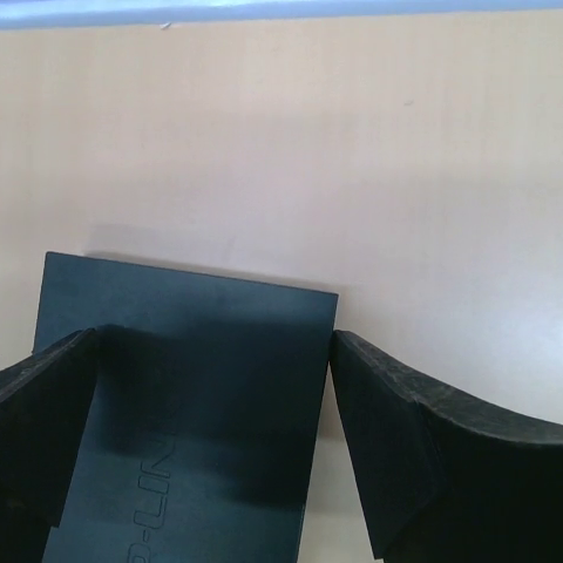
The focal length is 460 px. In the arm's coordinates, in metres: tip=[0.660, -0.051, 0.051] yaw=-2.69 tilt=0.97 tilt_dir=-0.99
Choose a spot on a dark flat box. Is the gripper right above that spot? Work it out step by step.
Dark flat box: at (192, 352)
Going straight down, the gripper lands at: (212, 338)
Gap right in the picture ≈ -0.007 m
Gap up in the picture ≈ -0.005 m
Picture right, in the arm's axes = (cos(yaw), sin(yaw)) = (cos(-2.69), sin(-2.69)) = (-0.900, -0.436)
Picture up, in the arm's axes = (-sin(yaw), cos(yaw)) = (0.436, -0.900)
Move = gap right * picture right + gap up * picture up = -0.007 * (-0.900, -0.436) + (-0.005) * (0.436, -0.900) = (0.004, 0.008) m
Target = tip + move = (0.660, -0.051) + (0.004, 0.008) = (0.664, -0.043) m
Distance to move = sqrt(0.004^2 + 0.008^2) = 0.009 m
Lined up (within 0.02 m)? 0.009 < 0.02, so yes
